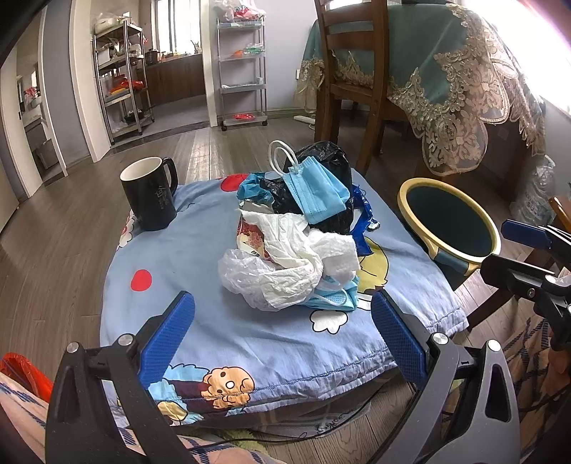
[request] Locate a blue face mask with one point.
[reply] (318, 193)
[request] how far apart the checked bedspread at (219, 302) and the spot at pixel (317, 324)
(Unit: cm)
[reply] I don't see a checked bedspread.
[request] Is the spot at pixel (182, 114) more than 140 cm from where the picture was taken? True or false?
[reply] True.
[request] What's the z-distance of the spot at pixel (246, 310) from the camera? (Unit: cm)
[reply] The depth is 25.4 cm.
